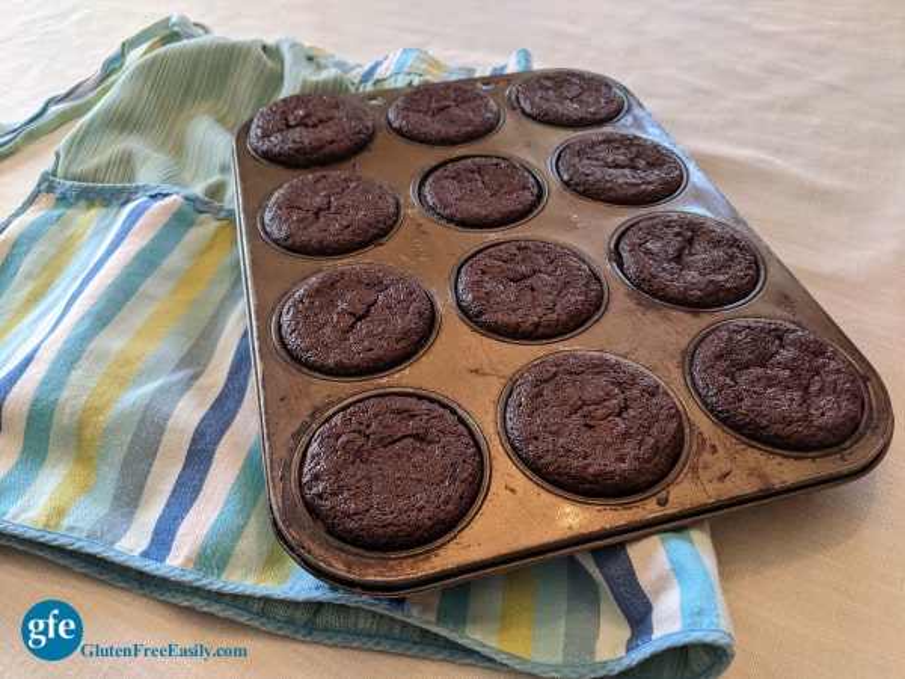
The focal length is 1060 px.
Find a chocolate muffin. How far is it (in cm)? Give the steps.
Pixel: (391, 473)
Endpoints: (302, 486), (481, 459)
Size in the image = √((481 − 302)² + (486 − 459)²) = 181 px
Actual size ≈ 7.0 cm
Depth = focal length × actual size ÷ size in the image = 1060 × 7.0 ÷ 181 = 41.0 cm
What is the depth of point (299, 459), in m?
0.41
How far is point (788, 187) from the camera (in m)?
0.60
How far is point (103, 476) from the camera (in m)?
0.43
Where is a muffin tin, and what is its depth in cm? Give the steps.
Pixel: (498, 361)
Endpoints: (249, 311), (892, 420)
Size in the image = √((892 − 249)² + (420 − 311)²) = 652 px
Actual size ≈ 27.2 cm
Depth = focal length × actual size ÷ size in the image = 1060 × 27.2 ÷ 652 = 44.2 cm
